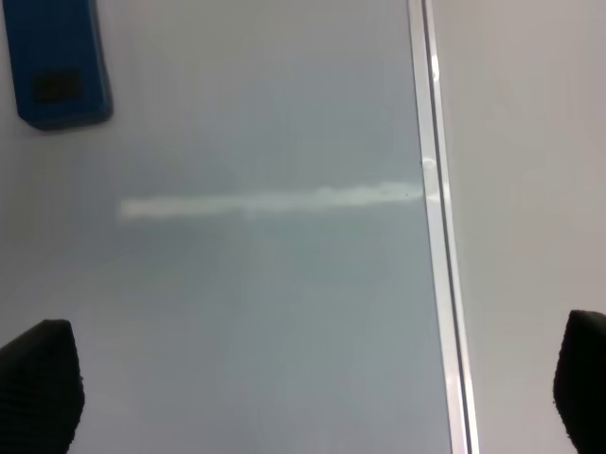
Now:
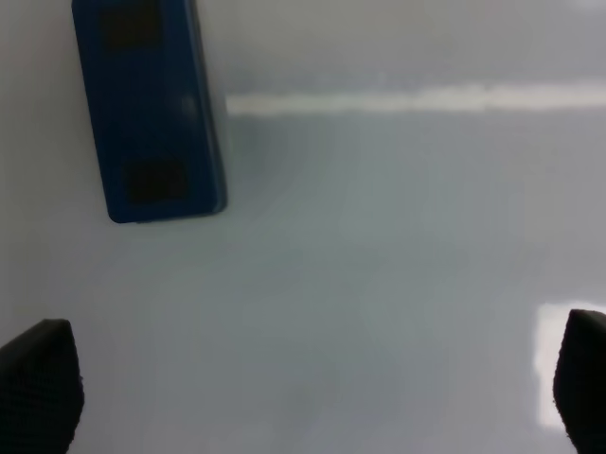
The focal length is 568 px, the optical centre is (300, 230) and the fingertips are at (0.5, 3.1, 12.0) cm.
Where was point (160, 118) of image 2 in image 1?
[63, 45]
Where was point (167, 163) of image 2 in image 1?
[66, 75]
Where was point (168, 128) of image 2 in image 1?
[69, 51]
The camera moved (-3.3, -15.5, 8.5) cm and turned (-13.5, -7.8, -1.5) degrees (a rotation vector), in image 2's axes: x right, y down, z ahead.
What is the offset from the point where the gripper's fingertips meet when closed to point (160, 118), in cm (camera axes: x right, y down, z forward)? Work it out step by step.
Same point in image 1: (63, 45)
Lens distortion: small
Without the rotation = (63, 45) rotated by (13.5, 7.8, 1.5) degrees = (136, -111)
Shift in y = -111 - 118 = -229 px
Pixels from centre = -111 - 230 = -341 px
Depth = (focal length * move down - pixels from centre * move ahead) / shift = (568 * (-15.5) - (-341) * 8.5) / (-229) = (-8804 - (-2898.5)) / (-229) = -5905.5 / (-229) = 25.8 cm
Right of the camera = (x - centre x) * depth / focal length = (160 - 300) * 25.8 / 568 = -6.4 cm
Down from the camera = (y - centre y) * depth / focal length = (118 - 230) * 25.8 / 568 = -5.1 cm
From the fingertips = (right, down, depth) - fingertips = (-6.4, -5.1, 25.8) - (0.5, 3.1, 12.0) = (-6.9, -8.2, 13.8) cm
If I closed now, would that point be between the fingertips? no
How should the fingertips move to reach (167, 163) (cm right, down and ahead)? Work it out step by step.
Same point in image 1: (66, 75)
Lens distortion: small
Without the rotation = (66, 75) rotated by (13.5, 7.8, 1.5) degrees = (140, -76)
Shift in y = -76 - 163 = -239 px
Pixels from centre = -76 - 230 = -306 px
Depth = (focal length * move down - pixels from centre * move ahead) / shift = (568 * (-15.5) - (-306) * 8.5) / (-239) = (-8804 - (-2601)) / (-239) = -6203 / (-239) = 26.0 cm
Right of the camera = (x - centre x) * depth / focal length = (167 - 300) * 26.0 / 568 = -6.1 cm
Down from the camera = (y - centre y) * depth / focal length = (163 - 230) * 26.0 / 568 = -3.1 cm
From the fingertips = (right, down, depth) - fingertips = (-6.1, -3.1, 26.0) - (0.5, 3.1, 12.0) = (-6.6, -6.2, 14.0) cm
If I closed now, would that point be between the fingertips? no
